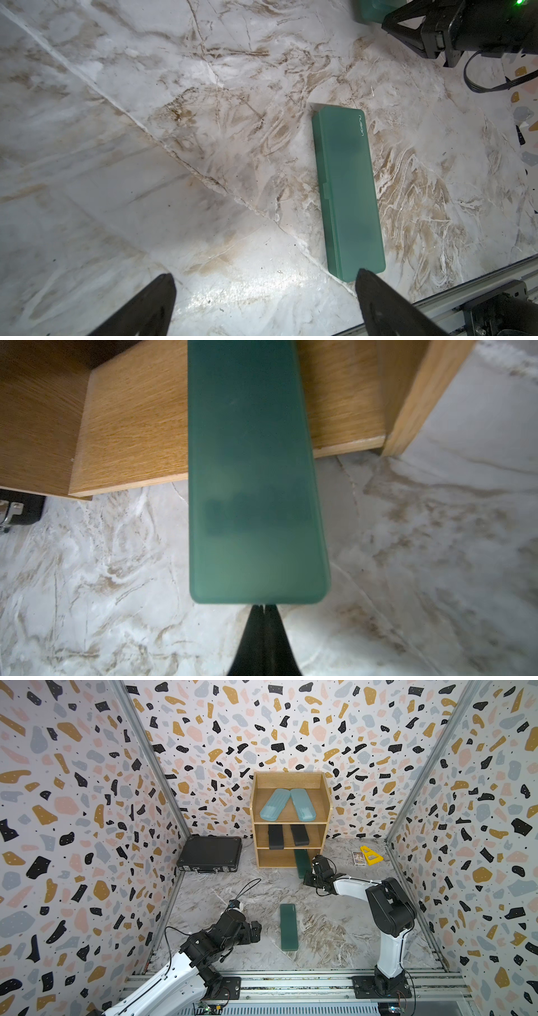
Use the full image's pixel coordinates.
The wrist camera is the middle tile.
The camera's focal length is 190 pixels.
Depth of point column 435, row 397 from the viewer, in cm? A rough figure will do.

Roughly 7 centimeters.

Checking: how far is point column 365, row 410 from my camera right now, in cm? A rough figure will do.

Roughly 10 centimeters.

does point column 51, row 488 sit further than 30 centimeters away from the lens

No.

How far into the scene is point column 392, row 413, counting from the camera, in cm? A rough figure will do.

Roughly 8 centimeters.

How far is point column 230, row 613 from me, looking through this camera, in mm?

Roughly 136 millimeters.

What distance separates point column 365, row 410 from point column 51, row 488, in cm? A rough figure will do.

Roughly 29 centimeters.

